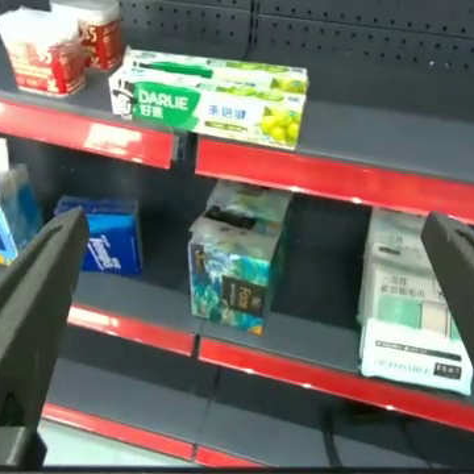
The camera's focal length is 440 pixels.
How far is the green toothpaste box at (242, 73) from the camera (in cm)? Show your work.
True size ≈ 22.0 cm
Endpoints: (125, 59), (307, 81)
Apparent size = sqrt((307 - 125)^2 + (81 - 59)^2) = 183 px
Distance from the camera = focal length * true size / apparent size = 440 * 22.0 / 183 = 52.9 cm
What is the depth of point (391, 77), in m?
0.644
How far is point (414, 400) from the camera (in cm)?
70.4
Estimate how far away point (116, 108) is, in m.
0.507
